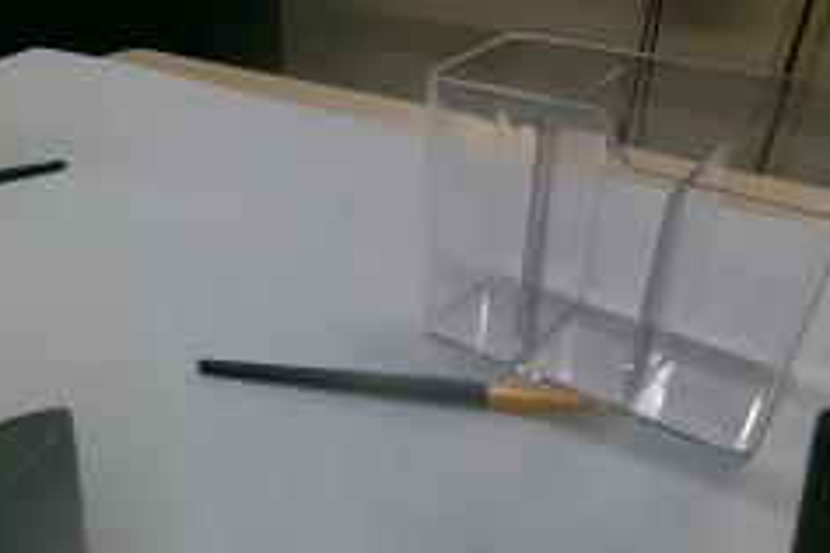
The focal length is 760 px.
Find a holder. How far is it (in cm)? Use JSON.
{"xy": [649, 180], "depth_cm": 21.0}
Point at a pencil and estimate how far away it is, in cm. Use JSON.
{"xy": [506, 397], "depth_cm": 26.3}
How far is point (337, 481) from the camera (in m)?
0.240
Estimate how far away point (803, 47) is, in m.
1.270
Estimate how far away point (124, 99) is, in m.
0.540
